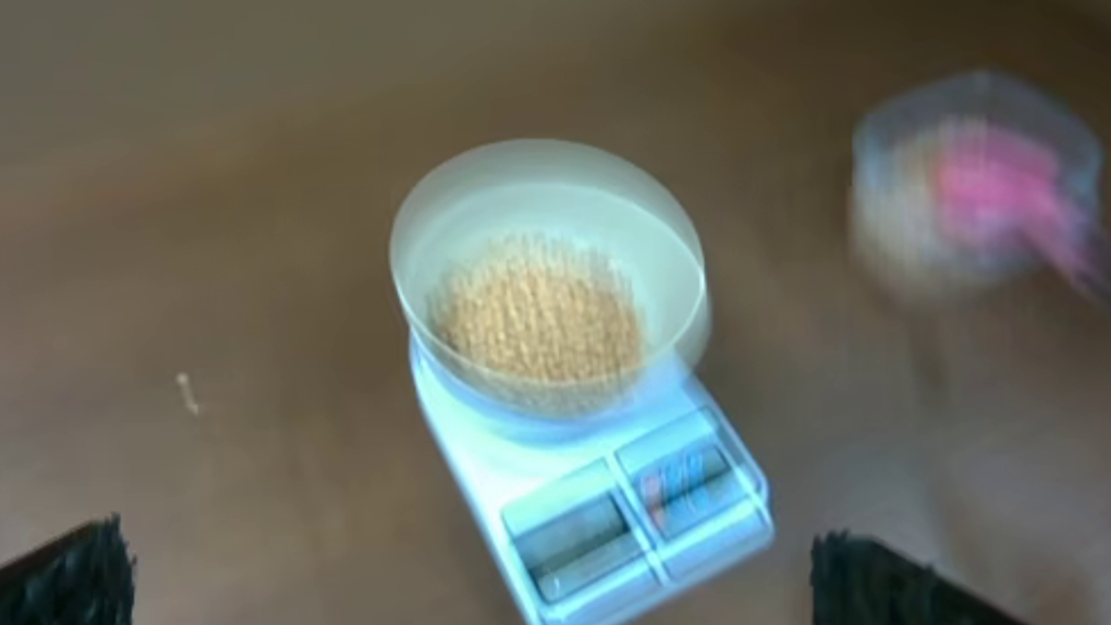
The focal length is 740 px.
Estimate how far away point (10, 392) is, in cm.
44.3
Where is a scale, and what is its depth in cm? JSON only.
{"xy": [616, 496], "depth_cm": 40.1}
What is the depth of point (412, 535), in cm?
40.5
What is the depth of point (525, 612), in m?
0.38
